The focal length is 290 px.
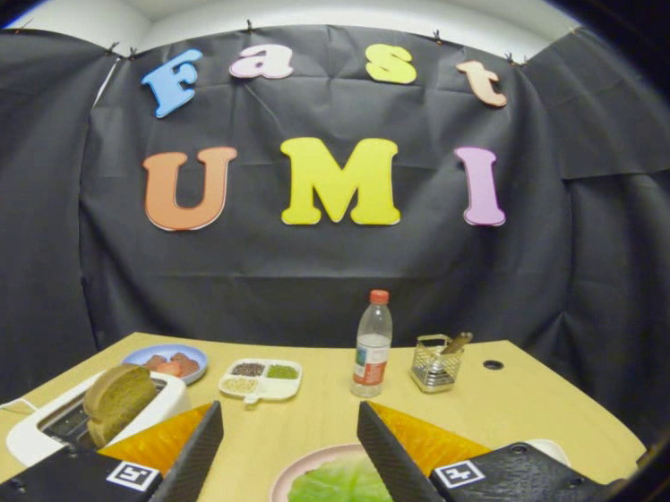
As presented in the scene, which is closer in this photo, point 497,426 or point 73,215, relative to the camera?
point 497,426

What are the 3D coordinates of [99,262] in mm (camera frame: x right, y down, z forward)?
(-784, 21, 733)

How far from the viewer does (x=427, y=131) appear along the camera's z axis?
882 millimetres

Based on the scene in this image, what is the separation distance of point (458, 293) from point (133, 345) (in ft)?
3.392

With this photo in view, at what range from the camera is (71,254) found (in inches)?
25.61

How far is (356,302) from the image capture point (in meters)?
0.868

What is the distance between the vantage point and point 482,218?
0.891m

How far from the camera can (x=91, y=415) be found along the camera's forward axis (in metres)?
0.136

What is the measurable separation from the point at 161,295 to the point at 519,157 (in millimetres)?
1391

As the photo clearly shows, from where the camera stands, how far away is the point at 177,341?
0.694 meters

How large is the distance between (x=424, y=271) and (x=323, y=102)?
2.354 ft

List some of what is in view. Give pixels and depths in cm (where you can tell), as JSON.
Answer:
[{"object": "tabletop", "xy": [310, 416], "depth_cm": 42.8}, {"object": "wire basket", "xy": [435, 363]}, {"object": "pink plate", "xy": [292, 475], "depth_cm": 24.9}, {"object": "divided dish", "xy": [261, 379], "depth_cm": 52.4}, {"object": "leafy greens", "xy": [341, 497]}, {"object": "white toaster", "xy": [28, 439]}]

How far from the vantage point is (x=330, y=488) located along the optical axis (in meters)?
0.225

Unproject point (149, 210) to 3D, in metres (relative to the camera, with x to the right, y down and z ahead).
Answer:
(-0.586, -0.166, 0.780)

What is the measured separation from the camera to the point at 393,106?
0.870m

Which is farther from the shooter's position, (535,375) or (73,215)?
(73,215)

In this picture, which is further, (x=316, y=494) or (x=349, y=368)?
(x=349, y=368)

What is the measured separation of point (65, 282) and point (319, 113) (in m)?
1.053
